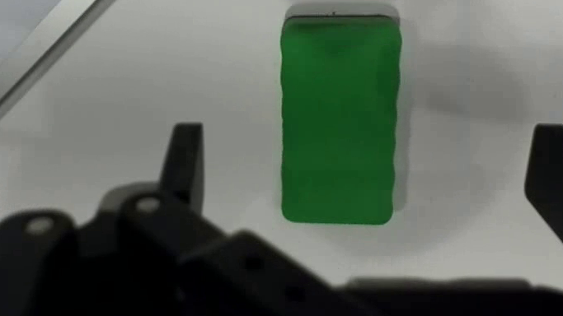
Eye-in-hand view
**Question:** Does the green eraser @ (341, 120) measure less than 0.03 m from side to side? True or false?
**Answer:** false

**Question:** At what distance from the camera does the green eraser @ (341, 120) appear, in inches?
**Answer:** The green eraser @ (341, 120) appears at a camera distance of 11.2 in.

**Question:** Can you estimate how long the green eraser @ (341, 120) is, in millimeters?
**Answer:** The physical length of the green eraser @ (341, 120) comes to roughly 110 mm.

